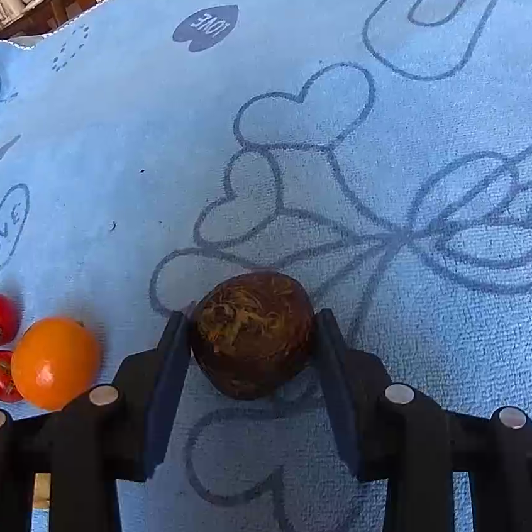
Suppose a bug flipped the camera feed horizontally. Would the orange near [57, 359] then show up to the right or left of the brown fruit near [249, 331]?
Right
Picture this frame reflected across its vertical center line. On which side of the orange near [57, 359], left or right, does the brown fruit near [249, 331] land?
Left
